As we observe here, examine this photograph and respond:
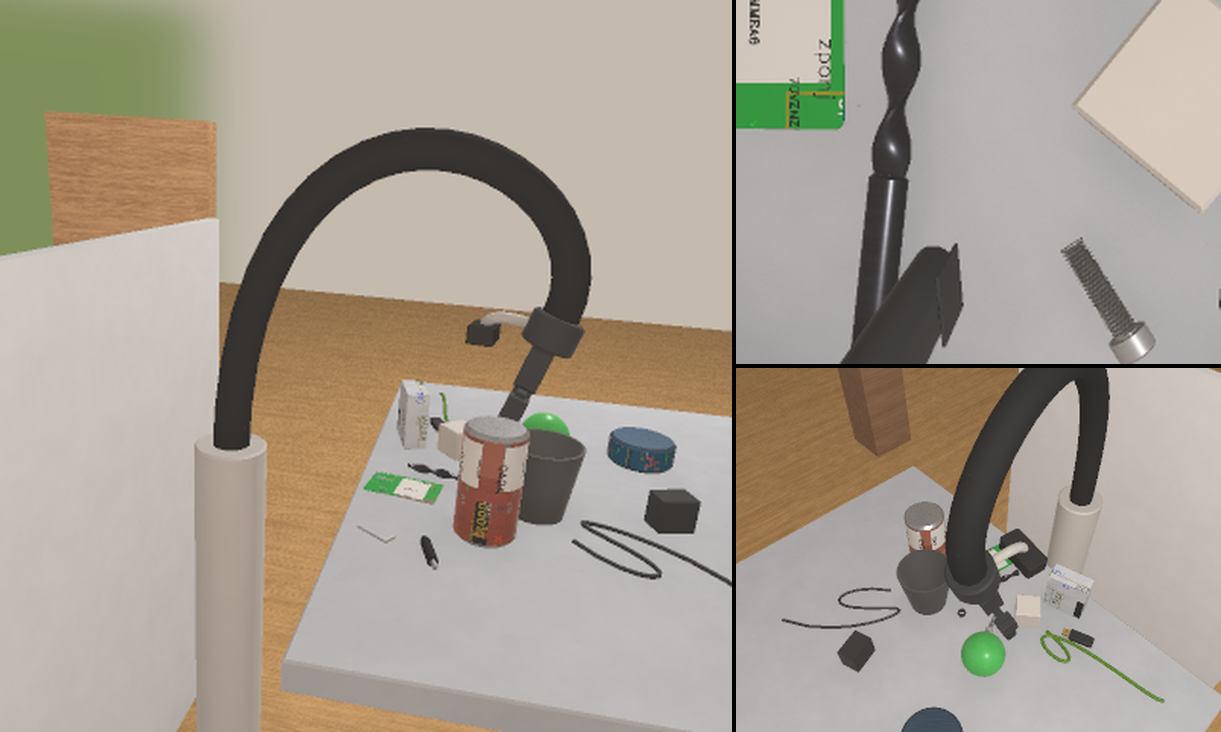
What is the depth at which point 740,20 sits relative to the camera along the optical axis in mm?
188

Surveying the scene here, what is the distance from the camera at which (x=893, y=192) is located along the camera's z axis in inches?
6.43

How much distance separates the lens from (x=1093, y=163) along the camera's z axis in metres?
0.154

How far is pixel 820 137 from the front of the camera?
7.14 inches

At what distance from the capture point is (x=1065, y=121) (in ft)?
0.513

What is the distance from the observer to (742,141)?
0.190 metres

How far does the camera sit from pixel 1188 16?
10.8 centimetres
